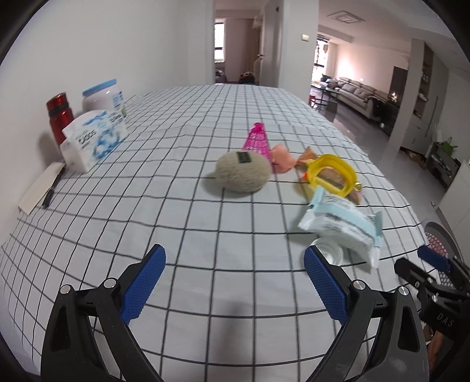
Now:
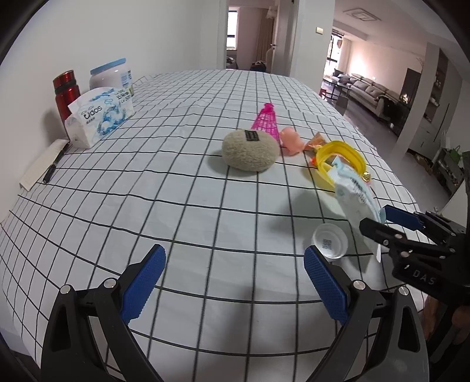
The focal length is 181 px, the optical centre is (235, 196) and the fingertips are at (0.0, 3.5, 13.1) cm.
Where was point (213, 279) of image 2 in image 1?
[215, 298]
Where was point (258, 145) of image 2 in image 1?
[251, 166]
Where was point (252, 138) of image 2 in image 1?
[244, 160]
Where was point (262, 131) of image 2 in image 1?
[253, 151]
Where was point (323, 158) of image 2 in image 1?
[315, 172]
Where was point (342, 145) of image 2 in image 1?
[333, 157]
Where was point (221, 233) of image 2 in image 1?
[221, 255]
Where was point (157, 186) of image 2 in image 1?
[156, 212]
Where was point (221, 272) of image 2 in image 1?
[222, 291]
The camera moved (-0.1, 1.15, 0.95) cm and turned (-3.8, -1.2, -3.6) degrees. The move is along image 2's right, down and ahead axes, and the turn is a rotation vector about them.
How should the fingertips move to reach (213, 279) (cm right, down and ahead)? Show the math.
In image 1: (215, 298)
Lens distortion: too large to triangulate
Depth ≈ 14.1 cm
Right of the camera ≈ -1.9 cm
Down from the camera ≈ 7.0 cm
From the fingertips = (right, down, depth) − fingertips = (-1.9, 7.0, 14.1) − (0.0, 3.5, 13.1) = (-1.9, 3.5, 1.0) cm
Between the fingers? no
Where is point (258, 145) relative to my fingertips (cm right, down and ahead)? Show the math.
In image 1: (251, 166)
Lens distortion: too large to triangulate
Depth ≈ 21.8 cm
Right of the camera ≈ 2.9 cm
Down from the camera ≈ -6.4 cm
From the fingertips = (right, down, depth) − fingertips = (2.9, -6.4, 21.8) − (0.0, 3.5, 13.1) = (2.9, -9.9, 8.7) cm
Between the fingers? no
